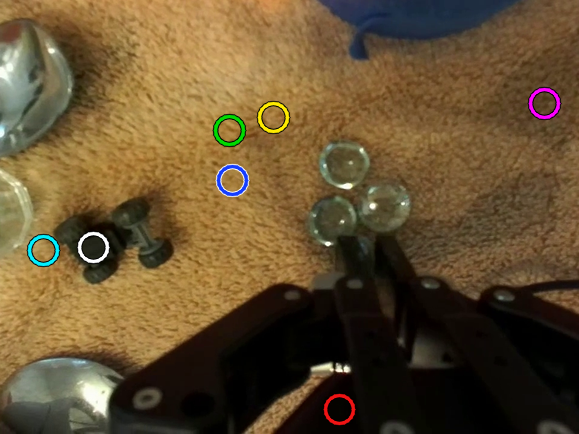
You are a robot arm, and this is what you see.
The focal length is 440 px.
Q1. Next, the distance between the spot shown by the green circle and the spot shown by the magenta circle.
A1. Around 11.9 cm, point to point.

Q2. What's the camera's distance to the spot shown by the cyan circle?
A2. I'd estimate 17.0 cm.

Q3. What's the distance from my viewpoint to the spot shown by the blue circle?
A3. About 17.1 cm from the camera.

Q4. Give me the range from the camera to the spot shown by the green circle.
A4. The camera is 16.4 cm from the spot shown by the green circle.

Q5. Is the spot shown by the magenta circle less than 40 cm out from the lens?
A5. yes

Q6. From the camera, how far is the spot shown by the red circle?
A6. Approximately 8.4 cm.

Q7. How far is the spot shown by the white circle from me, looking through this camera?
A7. It's about 16.3 cm away.

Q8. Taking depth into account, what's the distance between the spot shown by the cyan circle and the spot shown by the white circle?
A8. It comes to 2.3 cm.

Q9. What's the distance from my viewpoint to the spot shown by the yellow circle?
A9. Around 16.5 cm.

